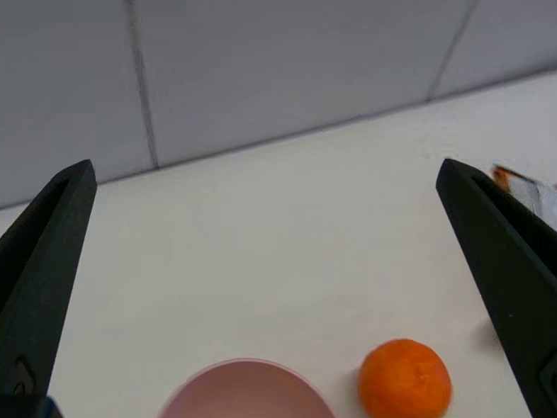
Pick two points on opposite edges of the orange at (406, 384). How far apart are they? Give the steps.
Real size ≈ 7.7 cm
Edge pixels: (357, 384), (451, 384)
Size in the image = 451 - 357 = 94 px
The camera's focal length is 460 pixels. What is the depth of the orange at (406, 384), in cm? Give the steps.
Depth = focal length * real size / size in the image = 460 * 7.7 / 94 = 37.7 cm
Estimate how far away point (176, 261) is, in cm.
51.1
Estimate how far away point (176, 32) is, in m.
0.417
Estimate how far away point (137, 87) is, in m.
0.452
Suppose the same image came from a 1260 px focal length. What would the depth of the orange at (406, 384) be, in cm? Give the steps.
Depth = focal length * real size / size in the image = 1260 * 7.7 / 94 = 103.2 cm
